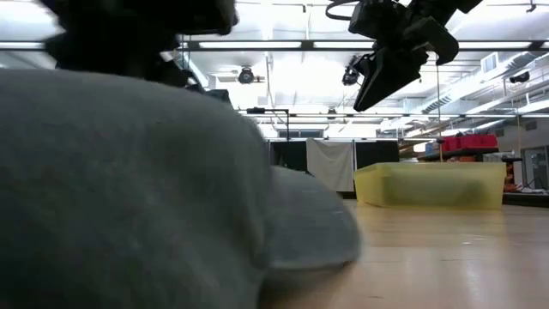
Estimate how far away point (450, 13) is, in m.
0.36
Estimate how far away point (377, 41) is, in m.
0.40
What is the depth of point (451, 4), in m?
0.36
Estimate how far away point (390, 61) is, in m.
0.35
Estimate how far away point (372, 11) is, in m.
0.34
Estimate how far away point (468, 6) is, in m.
0.38
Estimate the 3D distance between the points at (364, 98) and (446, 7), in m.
0.15
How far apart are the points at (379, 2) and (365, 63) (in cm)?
7.8
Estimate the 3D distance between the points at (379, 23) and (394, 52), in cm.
4.7
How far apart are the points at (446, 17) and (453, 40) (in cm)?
9.8
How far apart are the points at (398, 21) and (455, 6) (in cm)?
8.2
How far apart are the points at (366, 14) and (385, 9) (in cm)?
2.4
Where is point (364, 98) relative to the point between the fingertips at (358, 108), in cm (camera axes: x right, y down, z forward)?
0.2, -1.1, -1.5
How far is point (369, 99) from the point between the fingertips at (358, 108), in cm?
2.0
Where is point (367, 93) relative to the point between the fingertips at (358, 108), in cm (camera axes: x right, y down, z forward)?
0.6, -1.6, -1.7
